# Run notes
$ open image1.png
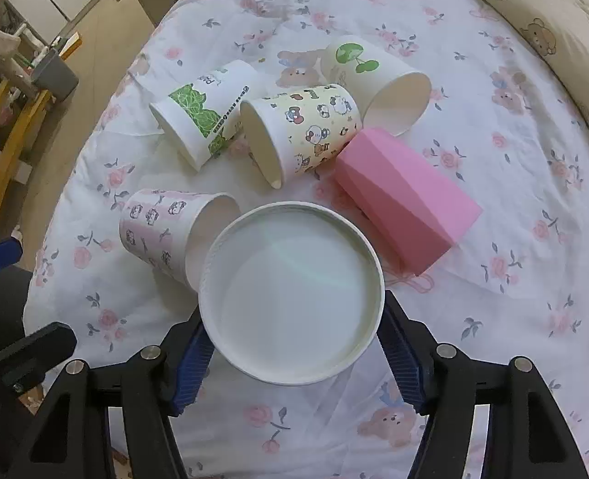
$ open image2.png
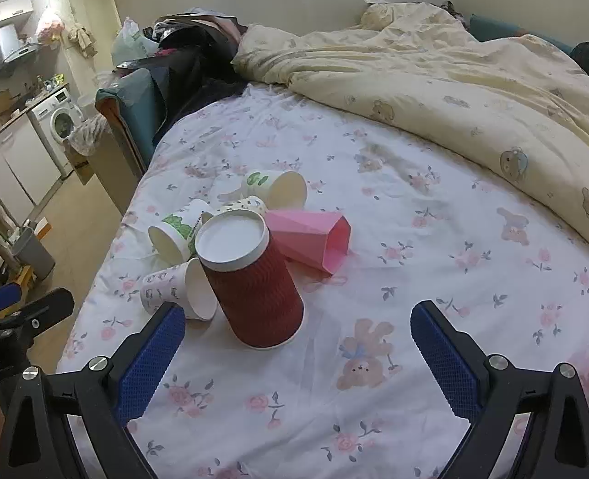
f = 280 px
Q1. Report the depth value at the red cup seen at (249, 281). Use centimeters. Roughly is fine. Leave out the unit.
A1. 21

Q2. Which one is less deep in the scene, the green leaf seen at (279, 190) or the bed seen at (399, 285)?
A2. bed

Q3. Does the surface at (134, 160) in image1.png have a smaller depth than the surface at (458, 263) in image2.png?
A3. yes

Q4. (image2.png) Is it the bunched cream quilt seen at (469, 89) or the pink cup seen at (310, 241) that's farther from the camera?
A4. bunched cream quilt

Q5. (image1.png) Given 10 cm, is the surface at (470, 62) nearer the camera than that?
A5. no

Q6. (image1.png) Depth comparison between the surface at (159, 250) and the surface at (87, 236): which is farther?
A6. surface at (87, 236)

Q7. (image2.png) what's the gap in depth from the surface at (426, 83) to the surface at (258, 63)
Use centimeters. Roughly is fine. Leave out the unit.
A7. 37

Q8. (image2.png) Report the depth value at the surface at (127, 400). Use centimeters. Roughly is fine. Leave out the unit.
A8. 6

